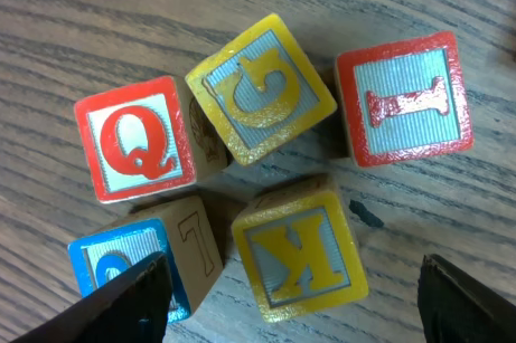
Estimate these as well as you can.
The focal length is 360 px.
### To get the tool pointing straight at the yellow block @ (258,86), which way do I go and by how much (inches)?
Left by 0.3 in, then up by 1.8 in.

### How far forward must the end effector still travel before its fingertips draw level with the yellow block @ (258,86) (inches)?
0.7 in.

